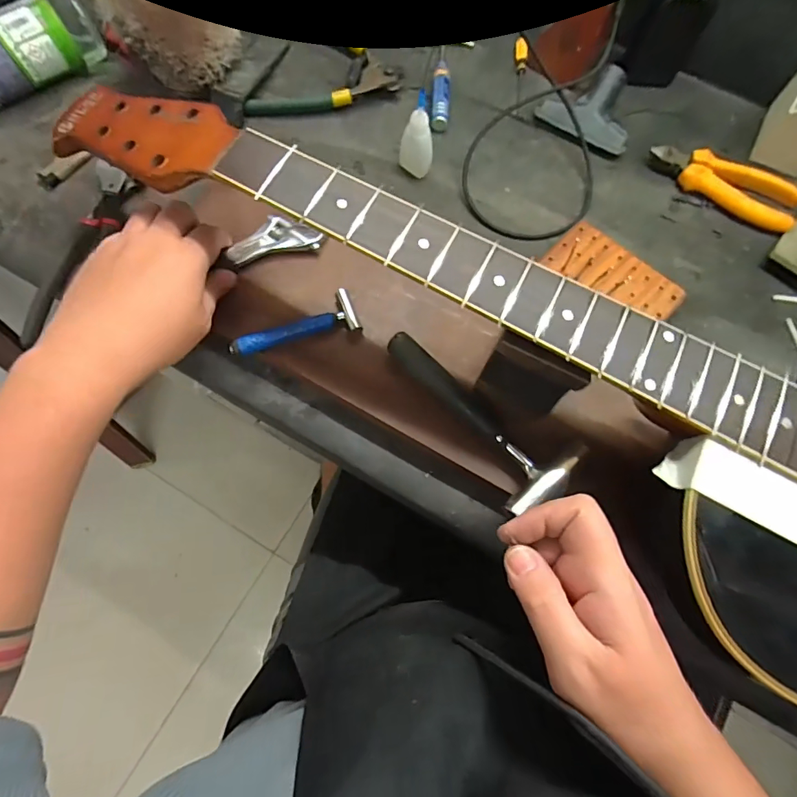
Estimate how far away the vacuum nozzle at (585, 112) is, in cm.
49.9
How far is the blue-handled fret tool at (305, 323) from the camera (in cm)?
38.8
